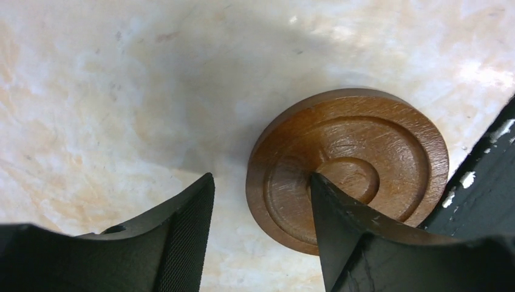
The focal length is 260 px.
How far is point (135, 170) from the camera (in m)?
0.16
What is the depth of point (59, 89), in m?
0.13
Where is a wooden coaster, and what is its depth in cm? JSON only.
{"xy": [353, 135], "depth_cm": 13.1}
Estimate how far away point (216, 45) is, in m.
0.12
